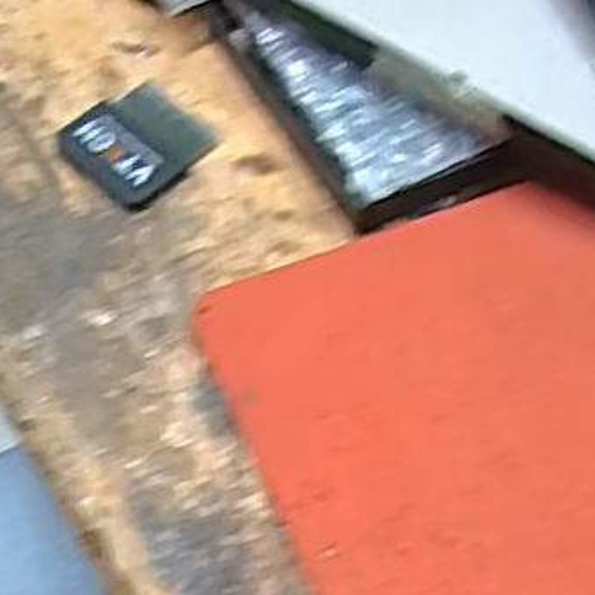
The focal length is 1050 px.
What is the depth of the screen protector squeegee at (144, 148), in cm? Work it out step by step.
Opposite edges: (91, 185), (174, 103)
Actual span ~ 3.7 cm
Apparent span = sqrt((174 - 91)**2 + (185 - 103)**2) = 117 px
Distance = focal length * actual span / apparent span = 1050 * 3.7 / 117 = 33.2 cm
